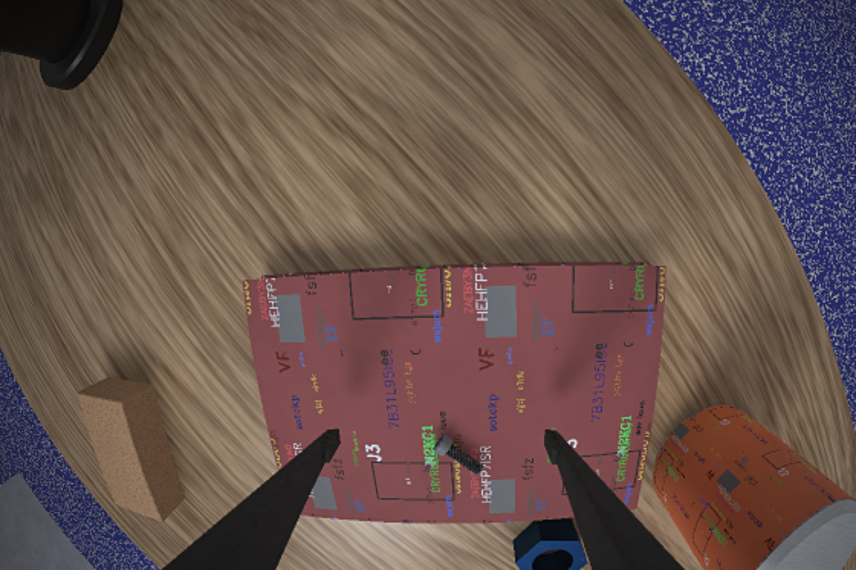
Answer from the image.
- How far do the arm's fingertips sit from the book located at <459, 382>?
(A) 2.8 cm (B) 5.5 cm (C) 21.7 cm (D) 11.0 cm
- (A)
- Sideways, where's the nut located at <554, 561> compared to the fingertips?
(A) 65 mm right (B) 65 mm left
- (A)
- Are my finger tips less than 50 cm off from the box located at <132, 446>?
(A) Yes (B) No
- (A)
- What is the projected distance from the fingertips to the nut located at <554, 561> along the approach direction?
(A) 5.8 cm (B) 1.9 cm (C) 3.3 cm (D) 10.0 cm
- (C)
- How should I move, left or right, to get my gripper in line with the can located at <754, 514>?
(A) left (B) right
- (B)
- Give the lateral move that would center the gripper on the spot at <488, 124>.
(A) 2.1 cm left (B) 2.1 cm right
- (B)
